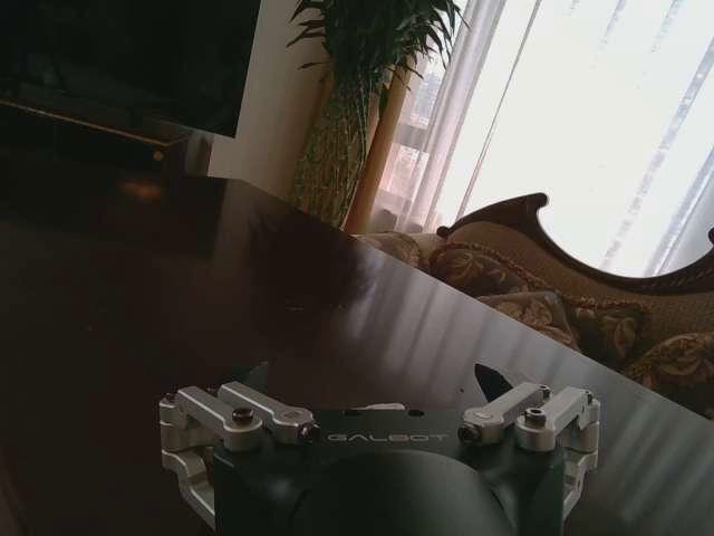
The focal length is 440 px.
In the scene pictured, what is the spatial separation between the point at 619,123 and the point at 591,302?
102.4 centimetres

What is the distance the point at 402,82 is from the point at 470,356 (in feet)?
7.72

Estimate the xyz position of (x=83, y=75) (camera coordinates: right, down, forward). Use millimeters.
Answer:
(-1262, -916, 2023)

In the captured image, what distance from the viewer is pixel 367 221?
2775 mm

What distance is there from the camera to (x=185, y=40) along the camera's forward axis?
80.44 inches

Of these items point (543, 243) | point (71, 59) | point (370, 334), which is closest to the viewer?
point (370, 334)

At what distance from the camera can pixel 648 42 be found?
1825mm

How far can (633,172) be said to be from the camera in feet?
6.21

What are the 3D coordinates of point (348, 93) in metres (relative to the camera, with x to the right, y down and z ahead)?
(-0.019, -0.794, 1.947)

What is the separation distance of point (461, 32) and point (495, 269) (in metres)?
1.54

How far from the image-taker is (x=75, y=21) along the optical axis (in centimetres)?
194.4

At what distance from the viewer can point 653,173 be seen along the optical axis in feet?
6.07

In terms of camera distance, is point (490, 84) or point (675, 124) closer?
point (675, 124)

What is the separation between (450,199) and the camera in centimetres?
245.1

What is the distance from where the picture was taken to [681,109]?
177.6cm

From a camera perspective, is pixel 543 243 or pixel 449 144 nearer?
pixel 543 243

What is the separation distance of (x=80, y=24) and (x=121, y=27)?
0.548 ft

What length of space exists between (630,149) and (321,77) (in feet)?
5.89

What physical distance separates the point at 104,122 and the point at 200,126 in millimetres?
445

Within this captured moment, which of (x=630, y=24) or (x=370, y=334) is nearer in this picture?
(x=370, y=334)

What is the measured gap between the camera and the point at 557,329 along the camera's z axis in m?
1.24

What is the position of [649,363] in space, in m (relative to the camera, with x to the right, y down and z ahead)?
(0.813, 0.253, 1.187)

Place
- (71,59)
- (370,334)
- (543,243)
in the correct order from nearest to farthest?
(370,334) → (543,243) → (71,59)
